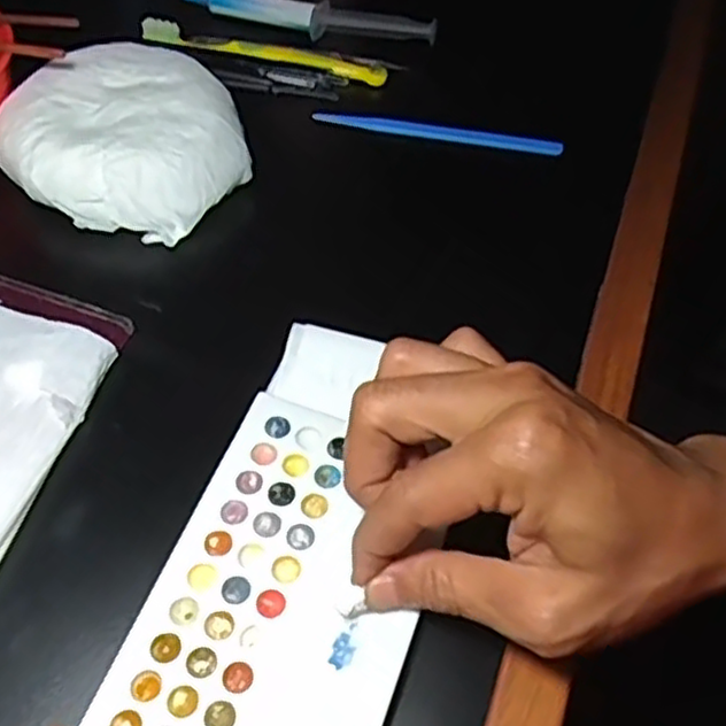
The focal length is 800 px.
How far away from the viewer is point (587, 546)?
0.774 ft

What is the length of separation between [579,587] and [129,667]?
0.499ft

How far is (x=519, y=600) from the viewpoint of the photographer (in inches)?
9.85

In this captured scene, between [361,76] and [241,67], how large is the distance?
7.2cm

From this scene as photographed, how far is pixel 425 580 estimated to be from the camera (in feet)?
0.88

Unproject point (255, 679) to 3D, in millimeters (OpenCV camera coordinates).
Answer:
(-37, 108, 268)

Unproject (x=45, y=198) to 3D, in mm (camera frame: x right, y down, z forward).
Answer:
(-157, -82, 393)

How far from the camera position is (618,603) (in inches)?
9.55

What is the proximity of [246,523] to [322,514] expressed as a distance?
2.9 centimetres

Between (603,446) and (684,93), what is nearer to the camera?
(603,446)

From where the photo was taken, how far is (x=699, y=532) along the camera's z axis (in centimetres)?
24.8

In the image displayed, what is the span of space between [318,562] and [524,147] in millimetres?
273

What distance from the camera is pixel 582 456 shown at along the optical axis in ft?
0.78

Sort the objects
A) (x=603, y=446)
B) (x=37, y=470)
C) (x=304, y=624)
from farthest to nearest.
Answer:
(x=37, y=470) → (x=304, y=624) → (x=603, y=446)

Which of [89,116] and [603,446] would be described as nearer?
[603,446]

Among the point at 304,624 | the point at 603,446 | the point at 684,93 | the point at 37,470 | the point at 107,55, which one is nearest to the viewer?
the point at 603,446

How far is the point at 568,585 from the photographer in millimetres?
243

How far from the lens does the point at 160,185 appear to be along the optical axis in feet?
1.28

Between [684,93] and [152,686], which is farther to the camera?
[684,93]

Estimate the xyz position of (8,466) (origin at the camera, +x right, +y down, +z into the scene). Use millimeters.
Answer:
(-139, 41, 308)

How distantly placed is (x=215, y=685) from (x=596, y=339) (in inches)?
8.88

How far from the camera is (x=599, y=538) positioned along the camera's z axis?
9.26 inches

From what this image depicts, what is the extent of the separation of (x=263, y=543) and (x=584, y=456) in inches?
4.94
